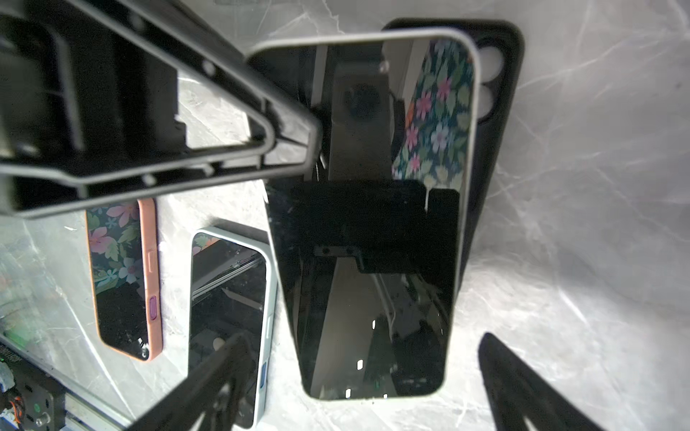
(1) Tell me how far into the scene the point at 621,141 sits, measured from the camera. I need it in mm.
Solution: About 116 millimeters.
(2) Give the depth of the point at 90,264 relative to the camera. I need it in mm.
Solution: I'd estimate 223 millimeters.
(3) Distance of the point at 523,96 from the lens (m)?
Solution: It's roughly 0.125 meters from the lens.
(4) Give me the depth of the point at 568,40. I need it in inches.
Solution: Looks like 4.6 inches.
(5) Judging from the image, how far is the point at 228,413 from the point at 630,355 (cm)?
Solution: The distance is about 19.1 centimeters.
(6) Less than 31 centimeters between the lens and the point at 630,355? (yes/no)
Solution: Yes
